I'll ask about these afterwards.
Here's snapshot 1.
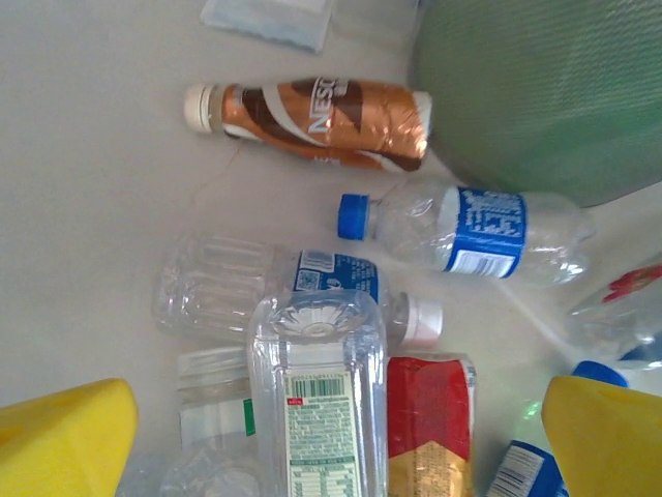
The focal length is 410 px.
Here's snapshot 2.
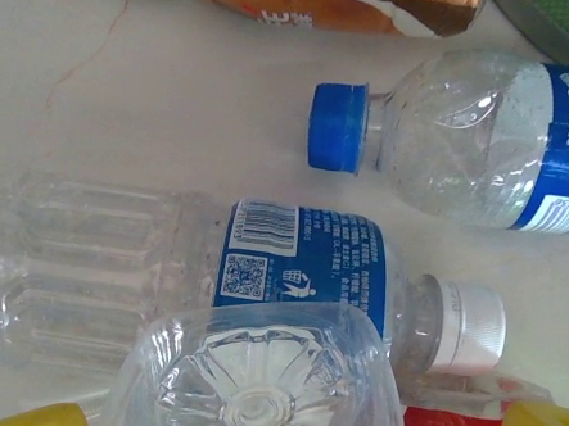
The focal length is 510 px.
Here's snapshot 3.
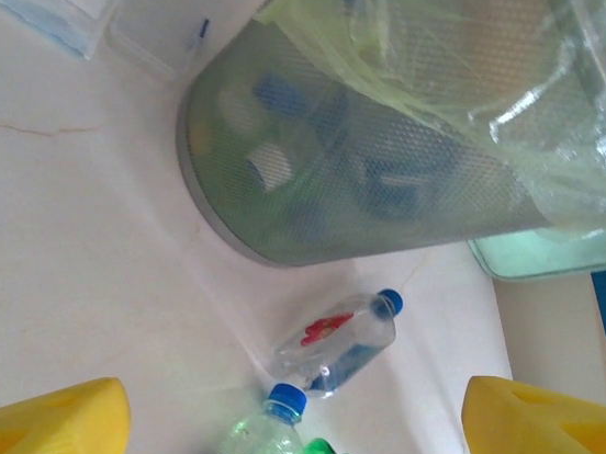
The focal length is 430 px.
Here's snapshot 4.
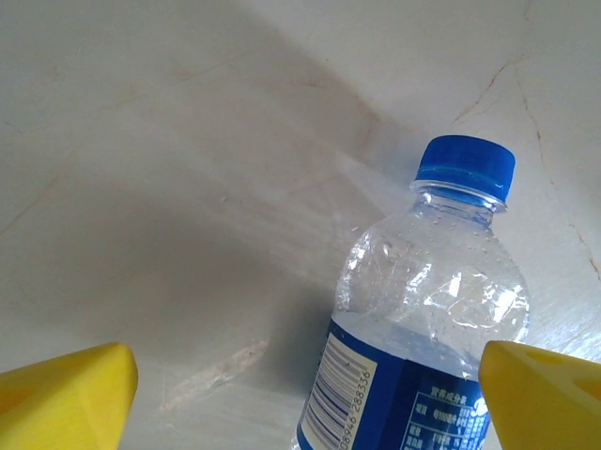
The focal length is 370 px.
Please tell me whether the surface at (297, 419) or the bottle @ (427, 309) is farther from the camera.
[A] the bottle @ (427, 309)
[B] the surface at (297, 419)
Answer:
B
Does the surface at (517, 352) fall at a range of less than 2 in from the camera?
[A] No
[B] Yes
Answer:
A
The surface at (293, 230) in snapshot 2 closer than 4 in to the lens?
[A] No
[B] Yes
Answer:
A
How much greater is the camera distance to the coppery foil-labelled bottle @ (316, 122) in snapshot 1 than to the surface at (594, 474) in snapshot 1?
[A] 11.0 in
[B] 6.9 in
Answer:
B
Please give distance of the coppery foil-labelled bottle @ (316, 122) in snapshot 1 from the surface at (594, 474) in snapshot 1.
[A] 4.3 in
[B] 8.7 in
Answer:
B
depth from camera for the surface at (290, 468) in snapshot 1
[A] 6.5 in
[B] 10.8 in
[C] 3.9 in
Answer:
A
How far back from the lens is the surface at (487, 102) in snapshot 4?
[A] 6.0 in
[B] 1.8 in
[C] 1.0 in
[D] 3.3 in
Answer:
A
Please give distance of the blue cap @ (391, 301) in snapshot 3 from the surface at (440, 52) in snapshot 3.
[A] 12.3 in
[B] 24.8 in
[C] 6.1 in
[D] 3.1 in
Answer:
A
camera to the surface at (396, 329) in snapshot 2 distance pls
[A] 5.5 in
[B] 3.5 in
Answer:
A
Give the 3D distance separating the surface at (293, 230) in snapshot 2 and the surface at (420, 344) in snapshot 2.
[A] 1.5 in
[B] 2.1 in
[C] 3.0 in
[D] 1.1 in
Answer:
B
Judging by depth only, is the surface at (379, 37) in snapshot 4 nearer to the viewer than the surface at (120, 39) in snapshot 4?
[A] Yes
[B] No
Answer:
B
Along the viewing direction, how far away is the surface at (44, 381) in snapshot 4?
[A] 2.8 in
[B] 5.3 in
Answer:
A
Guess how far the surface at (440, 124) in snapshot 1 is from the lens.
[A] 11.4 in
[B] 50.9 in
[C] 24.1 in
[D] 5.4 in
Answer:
A
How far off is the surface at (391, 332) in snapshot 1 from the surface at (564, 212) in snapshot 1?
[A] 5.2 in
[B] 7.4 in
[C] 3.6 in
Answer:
A
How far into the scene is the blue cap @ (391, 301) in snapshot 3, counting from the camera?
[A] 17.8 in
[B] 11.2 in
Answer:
A
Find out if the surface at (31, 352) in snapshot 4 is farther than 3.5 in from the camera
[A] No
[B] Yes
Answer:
B
